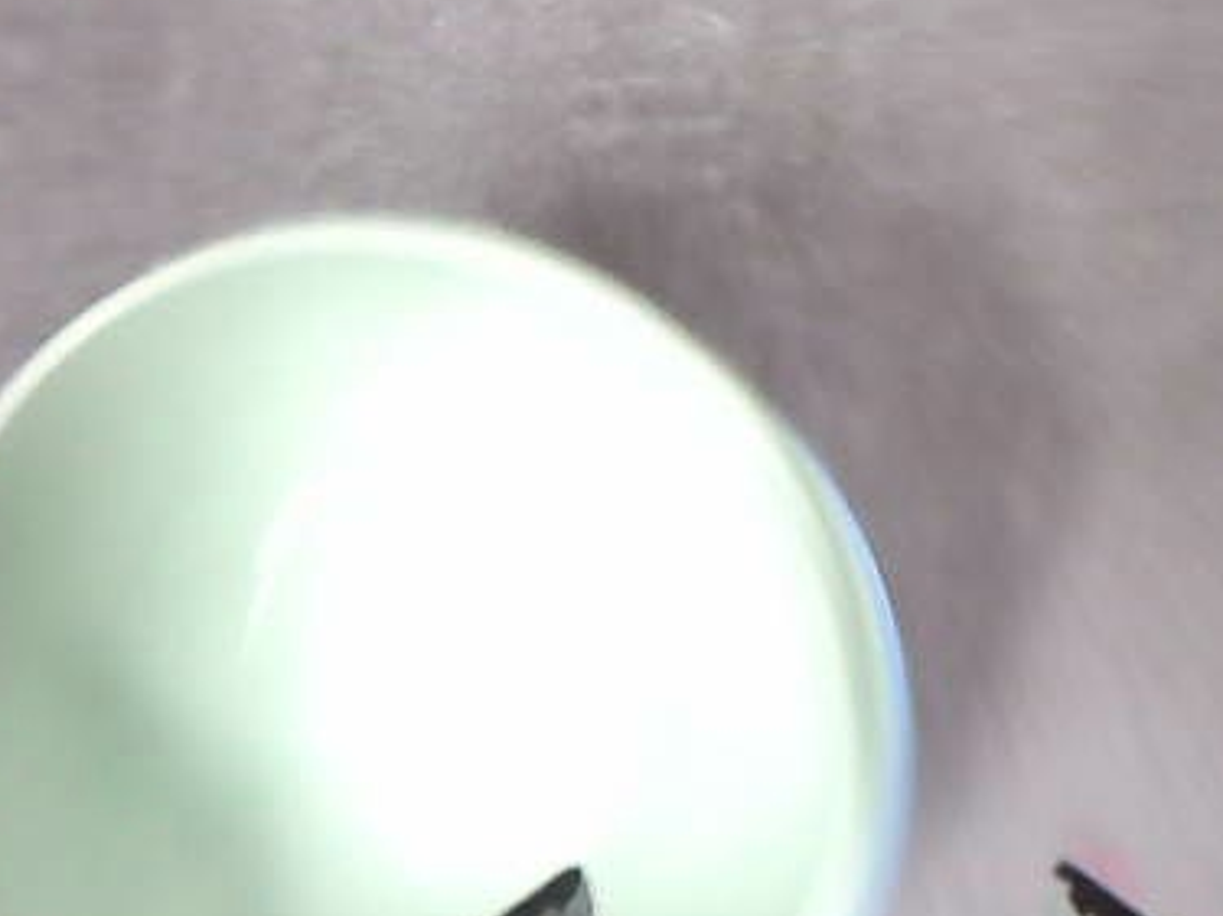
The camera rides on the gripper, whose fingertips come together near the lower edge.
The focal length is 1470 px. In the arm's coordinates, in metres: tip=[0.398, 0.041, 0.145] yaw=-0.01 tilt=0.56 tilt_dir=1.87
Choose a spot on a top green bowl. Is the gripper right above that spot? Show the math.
Top green bowl: at (406, 673)
Spot straight below the gripper: (956, 884)
Gap right in the picture ≈ -0.097 m
Gap up in the picture ≈ 0.037 m
Picture right, in the arm's axes = (cos(yaw), sin(yaw)) = (cos(-0.01), sin(-0.01)) = (1.000, -0.010)
Picture up, in the arm's axes = (-sin(yaw), cos(yaw)) = (0.010, 1.000)
Move = gap right × picture right + gap up × picture up = -0.097 × (1.000, -0.010) + 0.037 × (0.010, 1.000) = (-0.097, 0.038) m
Target = tip + move = (0.398, 0.041) + (-0.097, 0.038) = (0.301, 0.079) m
Distance to move = √((-0.097)² + 0.038²) = 0.104 m
Lined up (within 0.02 m)? 0.104 ≥ 0.02, so no
